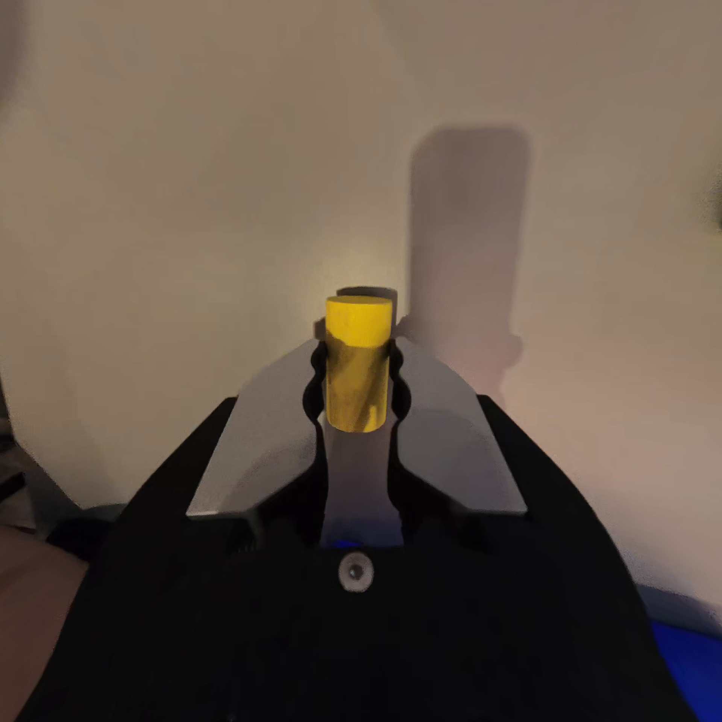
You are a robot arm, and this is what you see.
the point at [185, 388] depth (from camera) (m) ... 0.181
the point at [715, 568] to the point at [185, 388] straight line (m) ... 0.332
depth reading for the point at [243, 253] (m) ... 0.151
